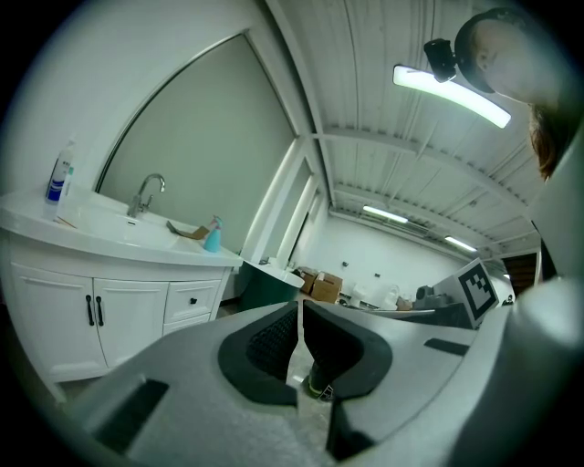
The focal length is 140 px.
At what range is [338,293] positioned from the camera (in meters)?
2.83

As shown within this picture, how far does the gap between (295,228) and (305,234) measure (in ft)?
2.37

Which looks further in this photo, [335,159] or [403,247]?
[403,247]

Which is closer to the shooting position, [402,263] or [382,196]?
[382,196]

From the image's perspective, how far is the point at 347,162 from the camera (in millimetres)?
2589

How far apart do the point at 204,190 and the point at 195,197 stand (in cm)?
10.5

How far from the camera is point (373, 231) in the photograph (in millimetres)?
4269

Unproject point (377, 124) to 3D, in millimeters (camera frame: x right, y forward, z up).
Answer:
(1179, 1495, 1555)

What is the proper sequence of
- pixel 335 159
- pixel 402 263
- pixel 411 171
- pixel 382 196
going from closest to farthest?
pixel 411 171 < pixel 335 159 < pixel 382 196 < pixel 402 263

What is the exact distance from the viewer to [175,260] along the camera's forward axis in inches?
16.24

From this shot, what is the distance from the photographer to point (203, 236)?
33.61 inches

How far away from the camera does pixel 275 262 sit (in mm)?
2607

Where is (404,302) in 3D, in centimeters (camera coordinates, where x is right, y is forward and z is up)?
(308.1, 302.4, -195.5)

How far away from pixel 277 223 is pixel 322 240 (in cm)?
262.8

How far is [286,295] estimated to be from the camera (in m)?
1.23

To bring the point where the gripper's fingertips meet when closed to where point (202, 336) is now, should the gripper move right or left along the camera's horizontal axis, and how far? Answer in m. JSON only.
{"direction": "left", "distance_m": 0.055}

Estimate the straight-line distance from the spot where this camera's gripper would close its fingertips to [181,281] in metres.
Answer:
0.65

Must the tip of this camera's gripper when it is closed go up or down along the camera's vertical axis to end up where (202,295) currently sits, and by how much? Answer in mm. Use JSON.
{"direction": "down", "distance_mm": 275}

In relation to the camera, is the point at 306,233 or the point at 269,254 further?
the point at 306,233

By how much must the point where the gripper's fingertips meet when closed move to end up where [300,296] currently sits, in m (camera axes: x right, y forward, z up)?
(0.125, 2.848, -1.402)

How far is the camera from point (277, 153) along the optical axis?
1.75 m

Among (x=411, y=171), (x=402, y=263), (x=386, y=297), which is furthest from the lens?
(x=402, y=263)

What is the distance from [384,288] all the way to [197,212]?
5013 mm

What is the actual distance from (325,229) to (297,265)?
6.138ft

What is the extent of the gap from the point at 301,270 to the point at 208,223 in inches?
98.17

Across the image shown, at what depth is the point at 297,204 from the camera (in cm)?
284.3

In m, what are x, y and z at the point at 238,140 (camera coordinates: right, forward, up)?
(-0.552, 1.154, 0.906)
